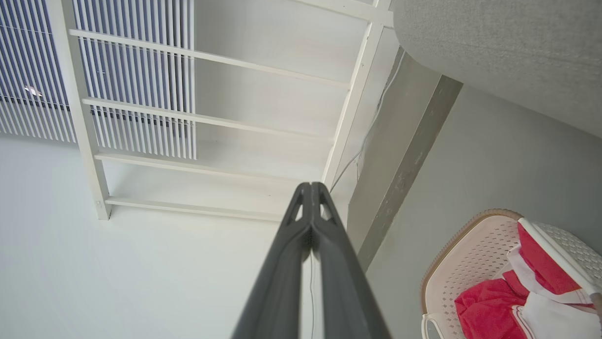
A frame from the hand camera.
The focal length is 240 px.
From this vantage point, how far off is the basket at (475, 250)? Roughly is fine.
410 mm
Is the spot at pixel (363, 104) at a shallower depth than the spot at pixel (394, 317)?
No
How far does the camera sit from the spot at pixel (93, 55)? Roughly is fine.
703 mm
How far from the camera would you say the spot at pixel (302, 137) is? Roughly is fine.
845 mm
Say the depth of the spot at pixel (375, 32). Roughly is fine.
676 mm
